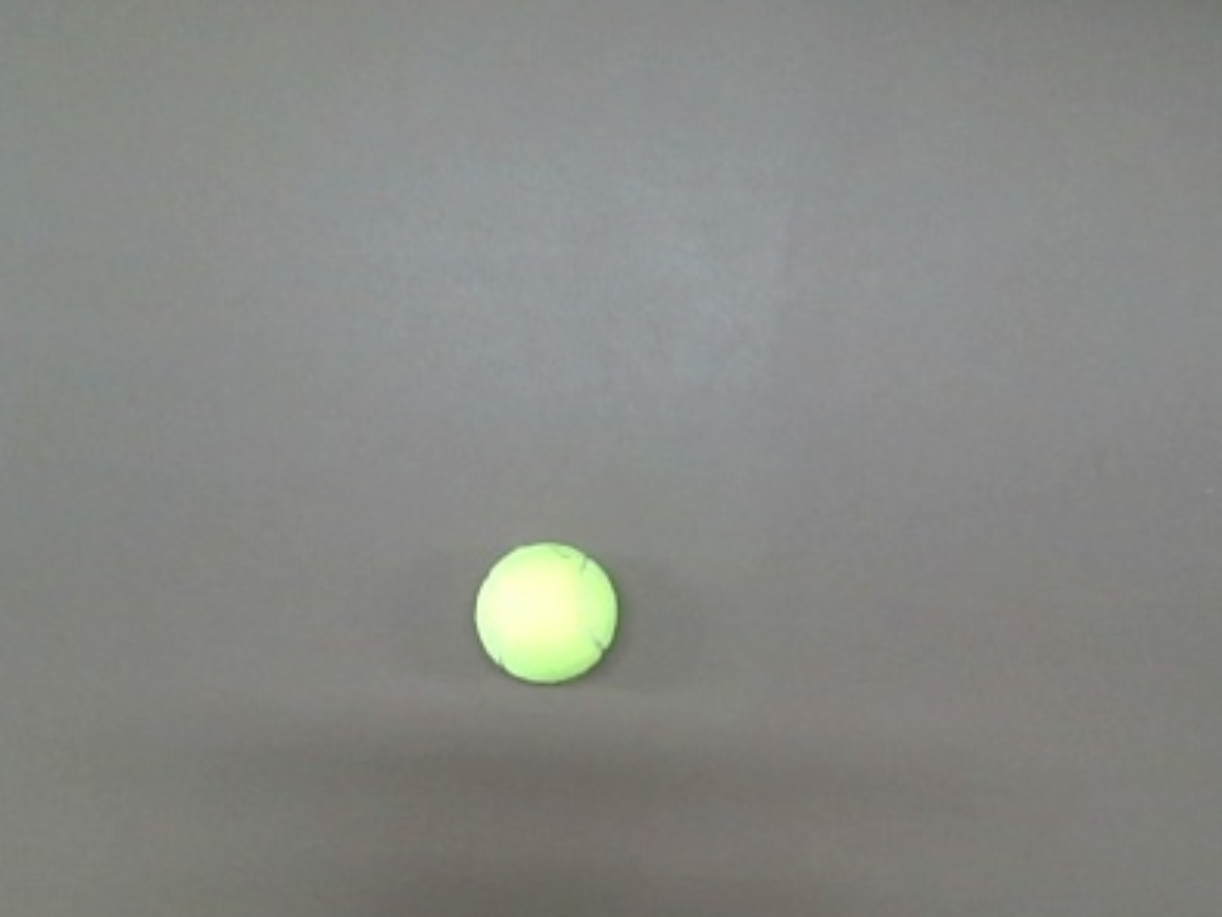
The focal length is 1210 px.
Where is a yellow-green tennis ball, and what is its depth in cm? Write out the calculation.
Location: (543, 597)
Opposite edges: (478, 612), (615, 612)
Apparent size = 615 − 478 = 137 px
Actual size ≈ 6.4 cm
Depth = focal length × actual size / apparent size = 1210 × 6.4 / 137 = 56.5 cm
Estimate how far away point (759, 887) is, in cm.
61.7
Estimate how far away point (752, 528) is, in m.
0.601
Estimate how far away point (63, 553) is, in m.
0.601
